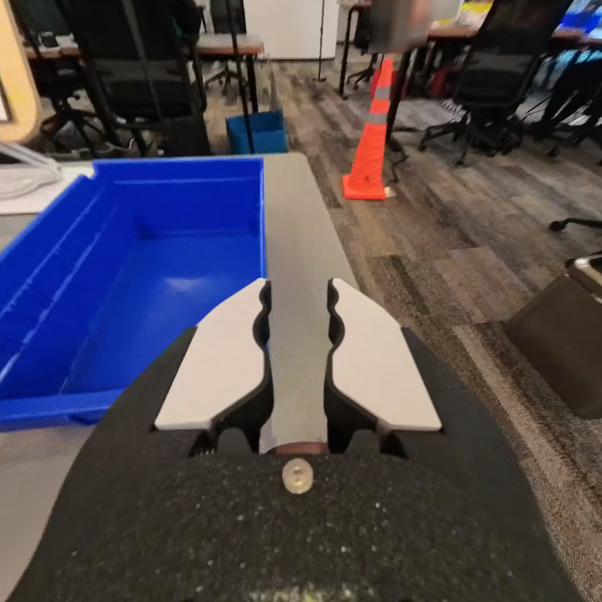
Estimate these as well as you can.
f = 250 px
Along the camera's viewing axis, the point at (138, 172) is 0.3 metres out.
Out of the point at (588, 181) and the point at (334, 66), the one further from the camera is the point at (334, 66).
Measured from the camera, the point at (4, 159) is 2.0 metres away.
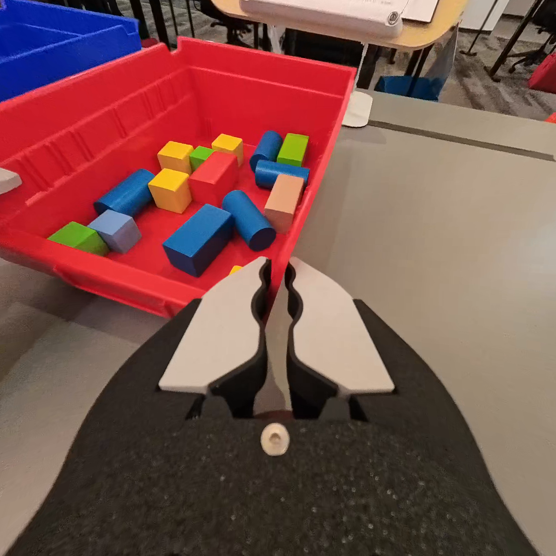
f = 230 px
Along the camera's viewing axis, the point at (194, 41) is 0.3 metres out.
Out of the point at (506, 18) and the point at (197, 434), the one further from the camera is the point at (506, 18).
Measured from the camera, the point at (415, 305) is 0.2 metres away.
